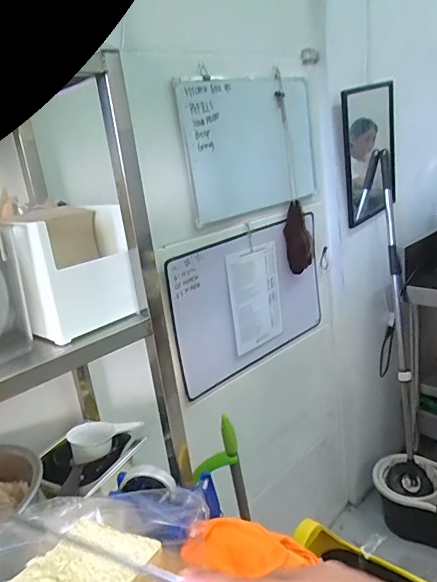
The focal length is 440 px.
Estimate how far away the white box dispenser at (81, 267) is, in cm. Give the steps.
Opposite edges: (57, 206), (91, 332)
True span ≈ 18.1 cm
Span in the image = sqrt((91 - 57)^2 + (332 - 206)^2) = 131 px
Depth = focal length * true span / span in the image = 440 * 18.1 / 131 = 60.8 cm
